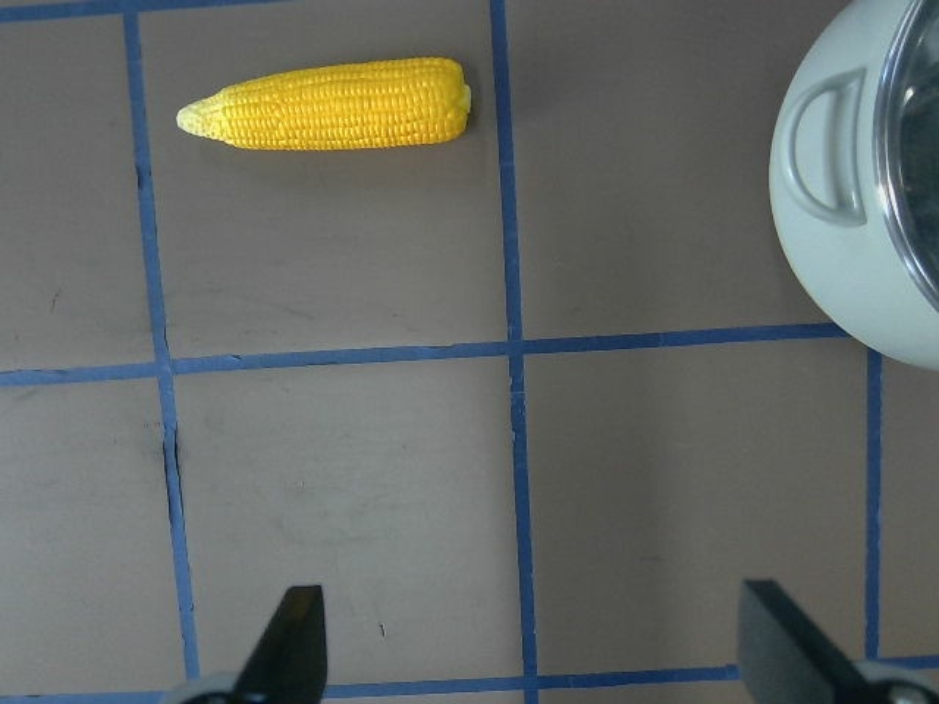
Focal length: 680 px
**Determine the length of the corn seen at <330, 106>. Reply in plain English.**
Estimated 18.9 cm.

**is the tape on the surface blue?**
yes, it's blue.

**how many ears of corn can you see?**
there's one ear of corn.

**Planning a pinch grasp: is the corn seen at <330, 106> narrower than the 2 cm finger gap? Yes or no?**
No

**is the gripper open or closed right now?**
it's open.

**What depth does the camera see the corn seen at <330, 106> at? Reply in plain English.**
The corn seen at <330, 106> sits about 40.5 cm away.

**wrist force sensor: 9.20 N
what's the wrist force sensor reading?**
the wrist force sensor reads 9.20 N.

